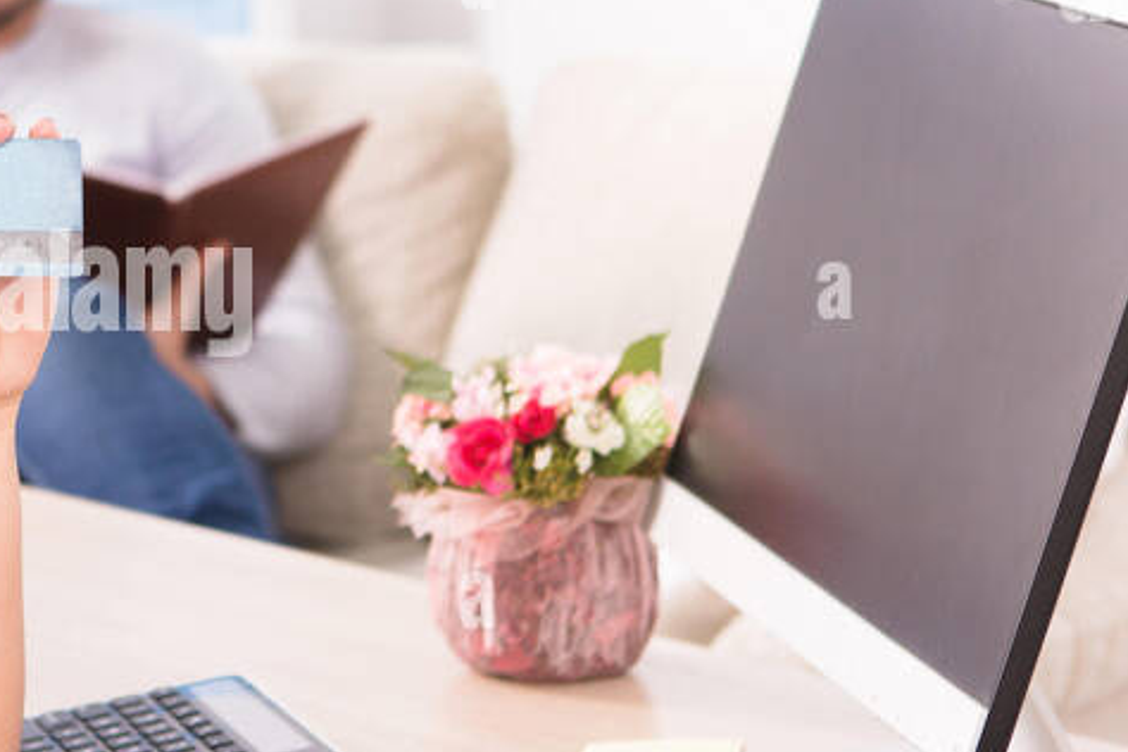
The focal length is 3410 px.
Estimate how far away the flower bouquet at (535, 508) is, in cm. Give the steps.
Edges: (539, 348), (539, 682)
True size ≈ 18.6 cm
Size in pixels = 682 - 348 = 334 px
Distance = focal length * true size / size in pixels = 3410 * 18.6 / 334 = 189.9 cm
